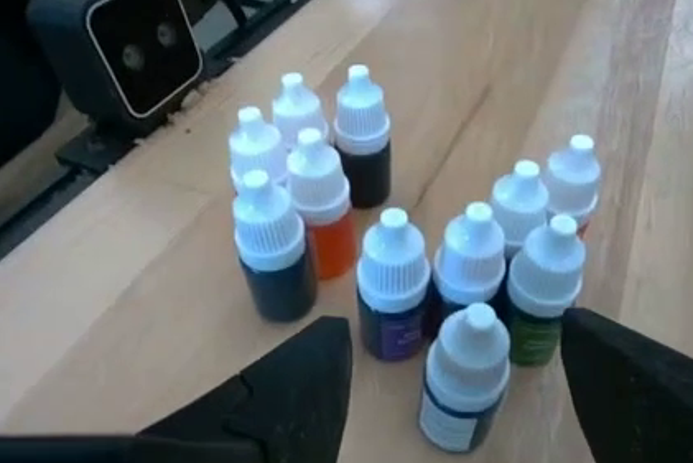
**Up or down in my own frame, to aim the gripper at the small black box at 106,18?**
Up

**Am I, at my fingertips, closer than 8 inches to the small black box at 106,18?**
Yes

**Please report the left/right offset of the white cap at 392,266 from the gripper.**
Left 0.5 inches

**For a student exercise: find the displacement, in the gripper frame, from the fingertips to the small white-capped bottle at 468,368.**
Right 0.1 inches, then down 0.2 inches, then back 0.3 inches

